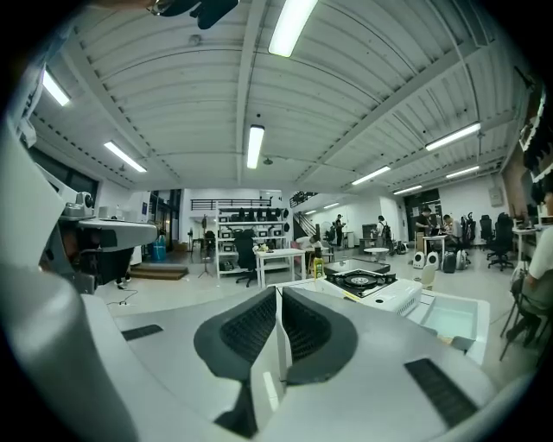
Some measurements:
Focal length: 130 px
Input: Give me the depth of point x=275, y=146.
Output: 8.6 feet
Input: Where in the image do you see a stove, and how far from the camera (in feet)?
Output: x=371, y=285, 1.3 feet
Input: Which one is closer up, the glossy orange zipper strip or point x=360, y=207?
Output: The camera can't see the glossy orange zipper strip from here.
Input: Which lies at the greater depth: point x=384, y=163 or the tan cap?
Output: I can't tell, because I don't see any tan cap.
